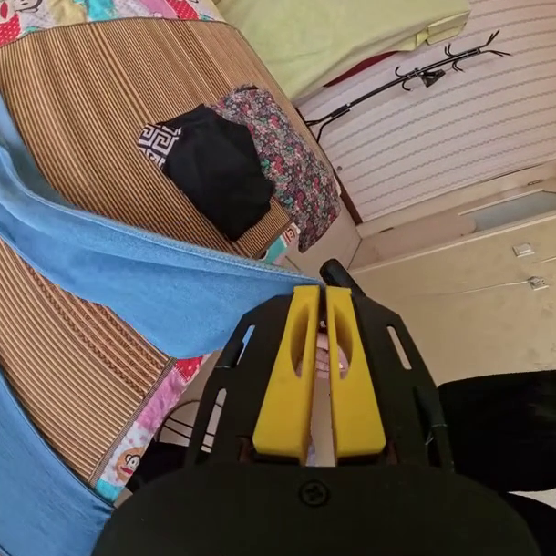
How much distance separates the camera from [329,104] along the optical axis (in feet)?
6.051

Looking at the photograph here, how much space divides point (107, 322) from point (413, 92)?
2.258 meters

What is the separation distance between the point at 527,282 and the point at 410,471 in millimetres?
1255

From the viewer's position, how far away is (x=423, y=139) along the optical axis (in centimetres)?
173.1

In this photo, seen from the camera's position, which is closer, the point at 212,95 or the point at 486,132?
the point at 212,95

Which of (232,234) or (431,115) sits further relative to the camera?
(431,115)

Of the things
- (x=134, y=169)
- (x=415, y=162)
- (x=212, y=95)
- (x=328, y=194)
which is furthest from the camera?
(x=415, y=162)

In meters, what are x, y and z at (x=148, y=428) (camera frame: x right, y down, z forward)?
(-0.235, 0.249, 0.372)

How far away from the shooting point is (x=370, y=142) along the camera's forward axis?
77.23 inches

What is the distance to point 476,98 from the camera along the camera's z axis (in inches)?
51.15

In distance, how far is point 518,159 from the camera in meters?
1.419

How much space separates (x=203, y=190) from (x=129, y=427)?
0.480 metres

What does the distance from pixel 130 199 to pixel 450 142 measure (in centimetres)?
227.4

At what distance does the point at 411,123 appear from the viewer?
5.511 feet

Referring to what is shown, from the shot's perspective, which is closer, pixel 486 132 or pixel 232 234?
pixel 232 234

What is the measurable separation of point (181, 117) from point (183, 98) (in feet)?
0.347

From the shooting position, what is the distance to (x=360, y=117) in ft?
5.977

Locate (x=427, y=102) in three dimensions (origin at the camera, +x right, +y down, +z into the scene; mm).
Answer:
(1081, -1397, 1496)

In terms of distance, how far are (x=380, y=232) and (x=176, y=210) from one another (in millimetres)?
2334

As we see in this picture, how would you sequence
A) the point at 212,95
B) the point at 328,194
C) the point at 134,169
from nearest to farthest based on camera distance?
1. the point at 134,169
2. the point at 212,95
3. the point at 328,194

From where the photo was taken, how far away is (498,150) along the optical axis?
147.4 cm

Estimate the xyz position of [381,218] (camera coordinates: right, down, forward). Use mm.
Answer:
(1032, -623, 2430)

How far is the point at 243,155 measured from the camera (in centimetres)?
62.2
